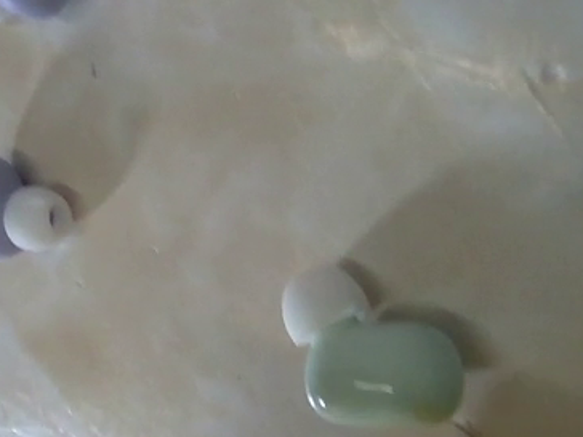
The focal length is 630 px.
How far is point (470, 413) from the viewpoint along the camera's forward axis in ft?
0.29

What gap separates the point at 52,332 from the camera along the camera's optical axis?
132 mm

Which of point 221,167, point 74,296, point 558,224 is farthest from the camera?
point 74,296

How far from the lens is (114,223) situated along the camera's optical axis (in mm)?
117

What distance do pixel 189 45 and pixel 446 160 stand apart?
0.04m

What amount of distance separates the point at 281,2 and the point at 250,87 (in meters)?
0.01

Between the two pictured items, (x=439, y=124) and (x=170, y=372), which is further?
(x=170, y=372)

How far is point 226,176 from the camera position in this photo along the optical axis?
10.3 centimetres

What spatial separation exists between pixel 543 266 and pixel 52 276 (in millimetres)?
95

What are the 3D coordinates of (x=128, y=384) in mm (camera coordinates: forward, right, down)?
(123, -33, 33)

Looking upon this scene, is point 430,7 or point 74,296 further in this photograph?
point 74,296

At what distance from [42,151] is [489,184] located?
8.5cm

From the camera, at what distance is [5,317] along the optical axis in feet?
0.46

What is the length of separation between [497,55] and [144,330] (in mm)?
77

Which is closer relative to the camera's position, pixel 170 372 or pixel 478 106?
pixel 478 106

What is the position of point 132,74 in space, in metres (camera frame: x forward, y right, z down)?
(0.109, -0.028, -0.025)

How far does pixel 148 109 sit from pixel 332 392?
0.06m

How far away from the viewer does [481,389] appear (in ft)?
0.29

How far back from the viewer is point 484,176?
0.274 ft

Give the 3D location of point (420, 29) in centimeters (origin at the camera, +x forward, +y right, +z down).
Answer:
(8.4, 1.6, -2.4)

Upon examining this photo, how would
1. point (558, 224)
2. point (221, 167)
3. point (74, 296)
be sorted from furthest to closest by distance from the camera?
point (74, 296) > point (221, 167) > point (558, 224)

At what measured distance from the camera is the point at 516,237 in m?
0.08

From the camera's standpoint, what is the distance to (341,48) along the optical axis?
90 mm
